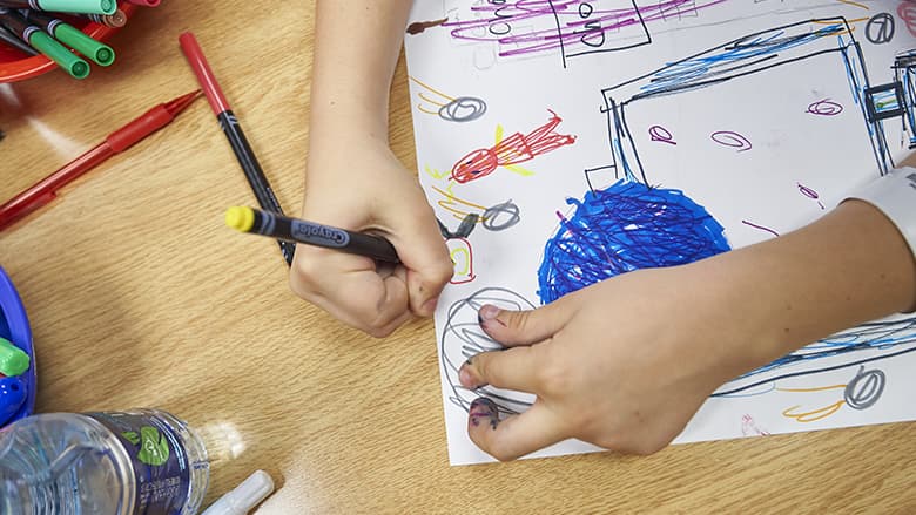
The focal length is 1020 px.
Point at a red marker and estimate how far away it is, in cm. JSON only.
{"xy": [233, 133], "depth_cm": 54.3}
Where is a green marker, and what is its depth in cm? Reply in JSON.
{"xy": [73, 38], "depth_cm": 52.4}
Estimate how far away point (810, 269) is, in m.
0.483
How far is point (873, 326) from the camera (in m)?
0.505
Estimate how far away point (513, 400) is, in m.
0.511
